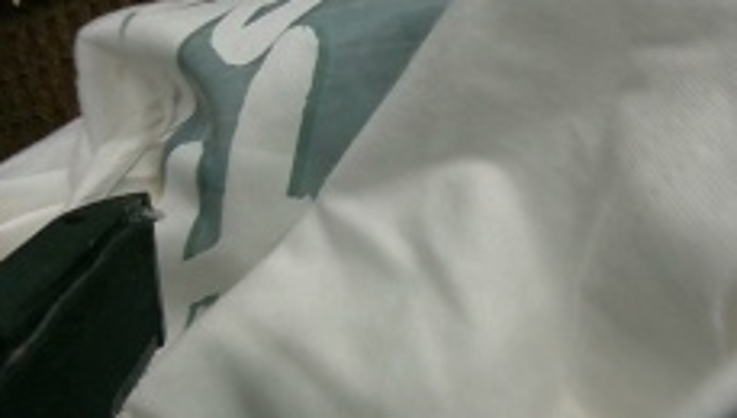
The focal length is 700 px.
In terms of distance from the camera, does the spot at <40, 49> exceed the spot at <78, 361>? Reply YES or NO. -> YES
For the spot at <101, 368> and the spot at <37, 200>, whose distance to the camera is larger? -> The spot at <37, 200>
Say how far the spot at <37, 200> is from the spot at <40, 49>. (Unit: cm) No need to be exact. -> ~11cm
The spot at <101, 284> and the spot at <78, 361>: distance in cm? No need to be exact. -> ~1cm
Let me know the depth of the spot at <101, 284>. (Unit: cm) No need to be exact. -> ~8cm
